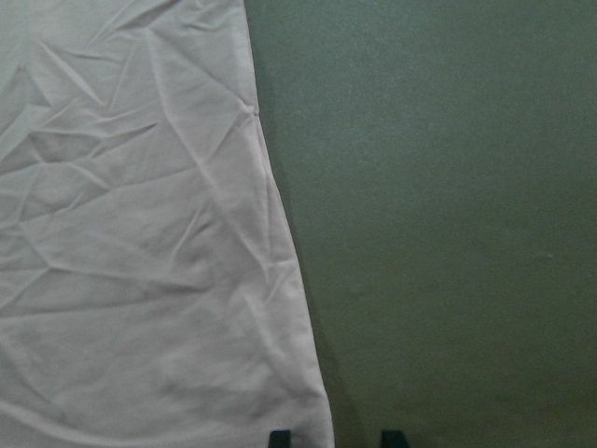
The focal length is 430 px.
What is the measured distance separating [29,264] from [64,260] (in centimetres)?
1.6

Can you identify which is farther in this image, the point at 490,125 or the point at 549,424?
the point at 490,125

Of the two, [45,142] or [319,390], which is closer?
[319,390]

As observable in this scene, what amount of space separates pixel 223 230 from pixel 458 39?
5.33 inches

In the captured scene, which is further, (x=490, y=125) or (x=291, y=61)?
(x=291, y=61)

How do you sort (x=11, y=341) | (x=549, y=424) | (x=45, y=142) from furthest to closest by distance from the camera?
(x=45, y=142) > (x=11, y=341) > (x=549, y=424)

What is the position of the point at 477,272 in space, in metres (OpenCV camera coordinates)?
(0.067, 0.019, 0.164)

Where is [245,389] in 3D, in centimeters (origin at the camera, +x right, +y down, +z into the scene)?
(-2.0, 6.1, 15.9)

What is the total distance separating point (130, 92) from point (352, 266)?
132 millimetres

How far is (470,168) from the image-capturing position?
176mm

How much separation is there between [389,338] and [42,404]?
13.5 centimetres

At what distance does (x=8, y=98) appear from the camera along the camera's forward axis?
0.210 meters

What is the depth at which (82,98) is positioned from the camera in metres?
0.204

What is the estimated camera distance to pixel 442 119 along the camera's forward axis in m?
0.184

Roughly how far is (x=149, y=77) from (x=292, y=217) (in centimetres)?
9.9

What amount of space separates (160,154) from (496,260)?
0.146 m

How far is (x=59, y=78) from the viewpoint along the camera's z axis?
20.9cm

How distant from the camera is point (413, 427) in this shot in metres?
0.150

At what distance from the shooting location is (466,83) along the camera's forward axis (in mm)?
188

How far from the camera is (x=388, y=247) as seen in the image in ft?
0.558

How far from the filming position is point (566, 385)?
0.489 ft

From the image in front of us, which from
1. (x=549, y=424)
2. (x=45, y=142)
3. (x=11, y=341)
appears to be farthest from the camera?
(x=45, y=142)

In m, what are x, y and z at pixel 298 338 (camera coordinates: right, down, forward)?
(-0.001, 0.043, 0.161)
